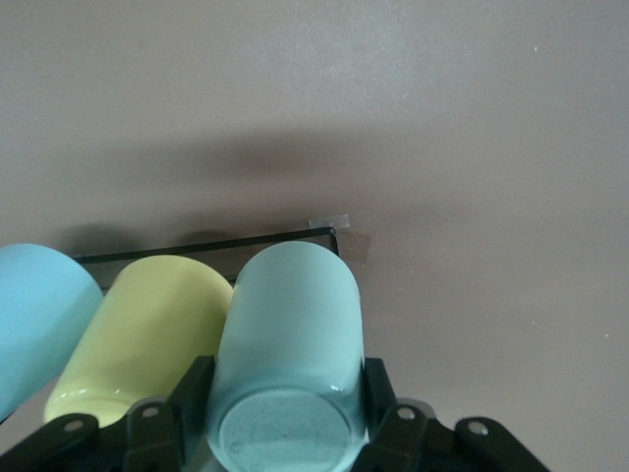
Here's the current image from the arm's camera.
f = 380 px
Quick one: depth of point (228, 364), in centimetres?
roughly 12.9 cm

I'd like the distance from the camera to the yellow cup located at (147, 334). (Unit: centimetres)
roughly 16.6 cm

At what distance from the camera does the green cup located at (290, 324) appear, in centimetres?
roughly 13.8 cm

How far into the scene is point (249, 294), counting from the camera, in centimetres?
roughly 16.3 cm

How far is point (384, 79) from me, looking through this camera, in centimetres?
roughly 25.5 cm

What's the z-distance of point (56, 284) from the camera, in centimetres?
roughly 19.8 cm

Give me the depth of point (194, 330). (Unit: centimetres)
roughly 17.9 cm

